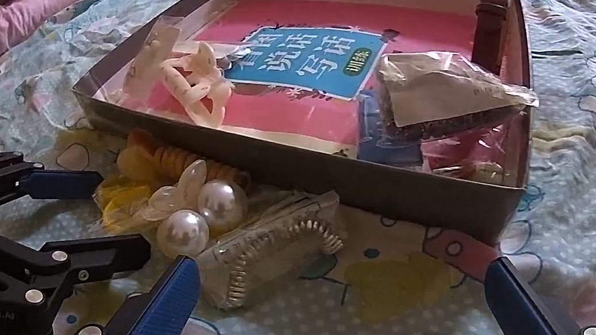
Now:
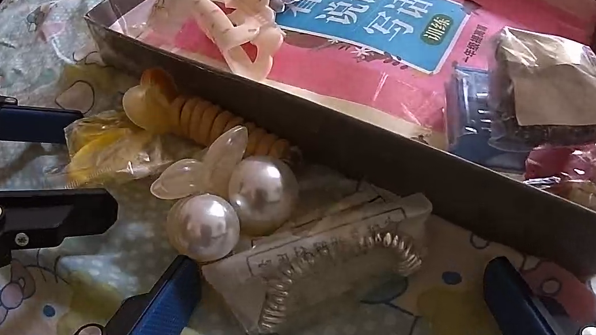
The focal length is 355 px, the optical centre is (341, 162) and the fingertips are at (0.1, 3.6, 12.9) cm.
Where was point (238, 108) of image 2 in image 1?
[201, 150]
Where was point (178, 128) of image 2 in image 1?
[162, 173]
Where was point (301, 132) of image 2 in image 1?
[246, 160]
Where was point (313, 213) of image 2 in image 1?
[258, 214]
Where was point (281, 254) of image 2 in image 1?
[235, 244]
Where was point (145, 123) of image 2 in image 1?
[137, 175]
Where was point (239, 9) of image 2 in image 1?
[195, 71]
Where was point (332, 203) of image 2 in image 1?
[270, 206]
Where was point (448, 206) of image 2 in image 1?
[360, 198]
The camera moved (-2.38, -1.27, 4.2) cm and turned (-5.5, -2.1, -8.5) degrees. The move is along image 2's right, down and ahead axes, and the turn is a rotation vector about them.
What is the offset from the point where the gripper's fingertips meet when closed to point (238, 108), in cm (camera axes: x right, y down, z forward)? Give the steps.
Match in image 1: (201, 150)
Lens distortion: too large to triangulate
Depth ≈ 13.4 cm
Right of the camera = (x − centre x) × depth ÷ focal length = (238 − 341) × 13.4 ÷ 355 = -3.9 cm
Down from the camera = (y − centre y) × depth ÷ focal length = (108 − 162) × 13.4 ÷ 355 = -2.0 cm
From the fingertips = (right, down, depth) − fingertips = (-3.9, -2.0, 13.4) − (0.1, 3.6, 12.9) = (-4.0, -5.6, 0.5) cm
Between the fingers? no
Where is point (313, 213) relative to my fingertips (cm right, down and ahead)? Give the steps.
Match in image 1: (258, 214)
Lens distortion: small
With the camera's turn undone = (258, 214) rotated by (5.5, 2.1, 8.5) degrees = (268, 168)
Shift in x = 268 − 313 = -45 px
Pixels from centre = 268 − 341 = -73 px
Depth = (focal length × move right − pixels from centre × move ahead) ÷ shift = (355 × (-2.38) − (-73) × 4.2) ÷ (-45) = (-844.9 − (-306.6)) ÷ (-45) = -538.3 ÷ (-45) = 12.0 cm
Right of the camera = (x − centre x) × depth ÷ focal length = (313 − 341) × 12.0 ÷ 355 = -0.9 cm
Down from the camera = (y − centre y) × depth ÷ focal length = (213 − 162) × 12.0 ÷ 355 = 1.7 cm
From the fingertips = (right, down, depth) − fingertips = (-0.9, 1.7, 12.0) − (0.1, 3.6, 12.9) = (-1.0, -1.9, -0.9) cm
Between the fingers? no
